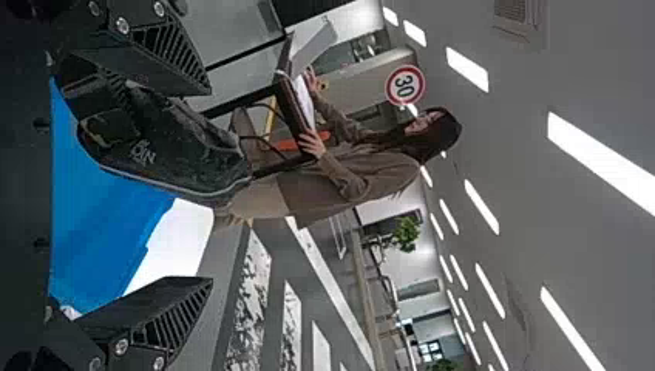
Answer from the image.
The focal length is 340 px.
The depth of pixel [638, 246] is 239.0 centimeters.
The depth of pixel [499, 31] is 338.9 centimeters.
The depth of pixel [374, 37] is 693.7 centimeters.
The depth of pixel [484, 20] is 366.8 centimeters.
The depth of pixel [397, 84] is 404.0 centimeters.
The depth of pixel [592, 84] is 241.6 centimeters.
